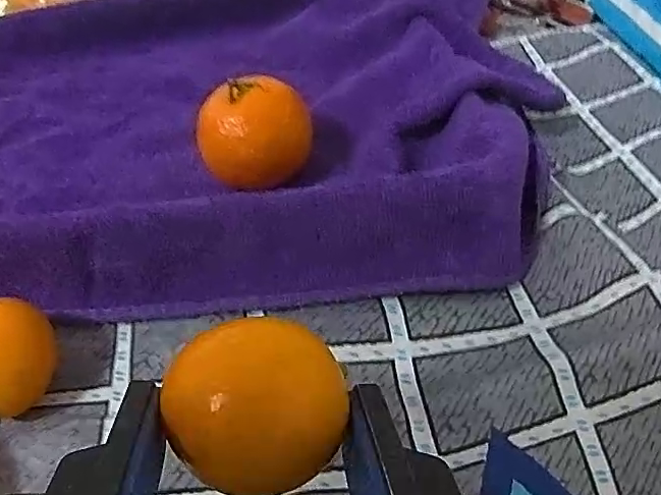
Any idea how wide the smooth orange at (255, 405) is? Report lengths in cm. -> 3.3 cm.
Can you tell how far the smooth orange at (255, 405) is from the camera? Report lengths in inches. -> 4.0 in.
